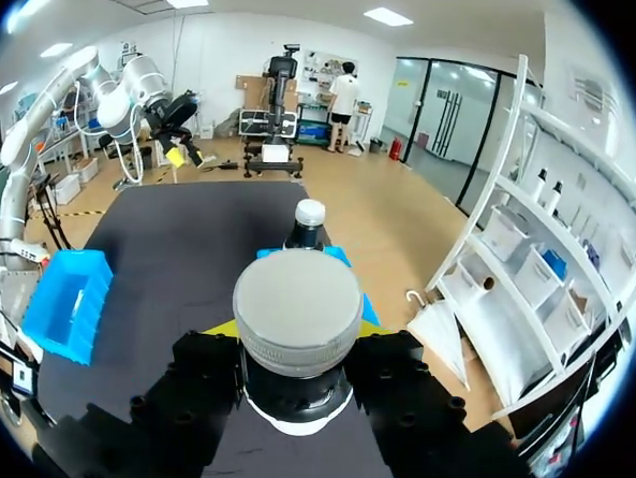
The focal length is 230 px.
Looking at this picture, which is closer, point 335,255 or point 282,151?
point 335,255

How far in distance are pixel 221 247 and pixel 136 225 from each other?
27.4 cm

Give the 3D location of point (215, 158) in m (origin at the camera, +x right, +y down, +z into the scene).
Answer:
(-1.377, -1.084, 2.696)

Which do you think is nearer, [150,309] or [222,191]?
[150,309]

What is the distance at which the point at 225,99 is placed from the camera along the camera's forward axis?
10.576 feet

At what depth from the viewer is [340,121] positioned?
3498 millimetres

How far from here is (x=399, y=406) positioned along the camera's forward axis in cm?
5.1

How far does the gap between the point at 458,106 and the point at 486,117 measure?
58.3cm

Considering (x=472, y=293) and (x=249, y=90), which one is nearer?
(x=472, y=293)

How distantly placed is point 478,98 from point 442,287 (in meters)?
2.987

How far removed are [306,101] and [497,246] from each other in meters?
3.793

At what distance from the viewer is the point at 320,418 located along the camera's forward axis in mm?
91

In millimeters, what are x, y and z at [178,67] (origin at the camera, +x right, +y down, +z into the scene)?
(-2375, -2980, 2503)

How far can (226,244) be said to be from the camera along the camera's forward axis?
50.4 cm

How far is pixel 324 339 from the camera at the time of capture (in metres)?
0.058

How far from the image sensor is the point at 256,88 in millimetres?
3082

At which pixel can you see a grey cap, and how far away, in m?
(297, 309), 0.060 m

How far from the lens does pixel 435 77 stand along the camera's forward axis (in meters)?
2.855
